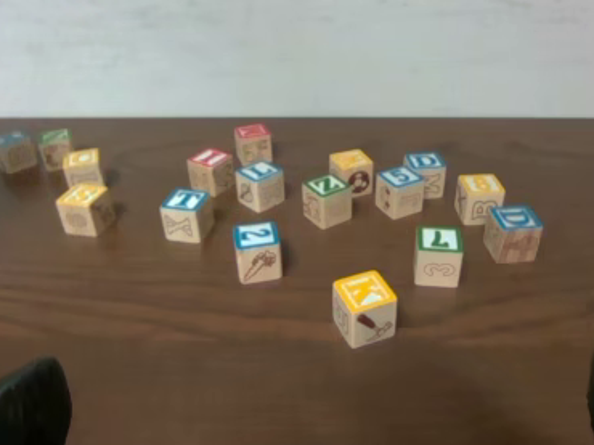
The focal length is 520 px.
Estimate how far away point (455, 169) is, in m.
0.508
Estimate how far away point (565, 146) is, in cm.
54.7
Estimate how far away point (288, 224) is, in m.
0.428
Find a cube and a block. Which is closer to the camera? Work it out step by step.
Cube: at (512, 235), depth ≈ 36.9 cm
Block: at (363, 293), depth ≈ 31.1 cm
Depths: 31.1 < 36.9
Closer to the camera: block
